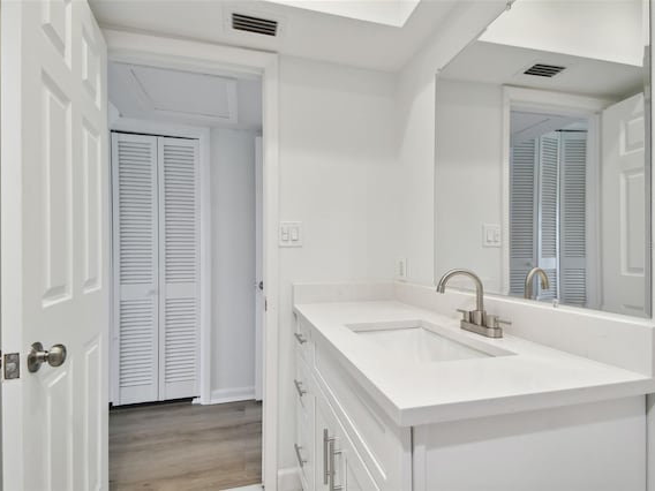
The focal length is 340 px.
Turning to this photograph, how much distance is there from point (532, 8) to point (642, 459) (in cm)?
124

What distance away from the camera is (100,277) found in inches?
53.9

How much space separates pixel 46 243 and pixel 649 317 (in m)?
1.47

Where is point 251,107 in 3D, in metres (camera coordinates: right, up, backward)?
(-0.53, 0.96, -2.39)

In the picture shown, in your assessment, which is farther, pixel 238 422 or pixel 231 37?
pixel 238 422

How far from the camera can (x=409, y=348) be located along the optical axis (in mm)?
1297

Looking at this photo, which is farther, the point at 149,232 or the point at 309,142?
the point at 149,232

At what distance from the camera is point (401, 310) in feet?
4.99

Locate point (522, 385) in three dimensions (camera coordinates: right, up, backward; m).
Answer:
(0.38, -0.28, -0.68)

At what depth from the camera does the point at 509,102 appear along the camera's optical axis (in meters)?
1.19

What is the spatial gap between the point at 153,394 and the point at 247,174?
1.86m

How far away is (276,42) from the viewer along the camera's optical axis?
1.58 meters

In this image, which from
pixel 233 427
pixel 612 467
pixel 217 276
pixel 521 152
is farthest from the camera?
pixel 217 276

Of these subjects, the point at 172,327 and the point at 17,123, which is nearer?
the point at 17,123

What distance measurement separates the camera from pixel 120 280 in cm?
254

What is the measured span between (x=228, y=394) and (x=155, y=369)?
598 millimetres

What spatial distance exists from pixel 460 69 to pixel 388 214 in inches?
29.2

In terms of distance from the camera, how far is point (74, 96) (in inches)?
42.4

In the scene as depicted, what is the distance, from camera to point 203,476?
1773 millimetres

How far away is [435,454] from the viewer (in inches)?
24.6

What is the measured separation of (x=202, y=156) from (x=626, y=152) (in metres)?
2.56

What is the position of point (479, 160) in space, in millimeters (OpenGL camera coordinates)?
(587, 329, -1342)

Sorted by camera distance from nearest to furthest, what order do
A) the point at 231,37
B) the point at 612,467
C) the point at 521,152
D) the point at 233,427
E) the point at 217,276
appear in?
1. the point at 612,467
2. the point at 521,152
3. the point at 231,37
4. the point at 233,427
5. the point at 217,276
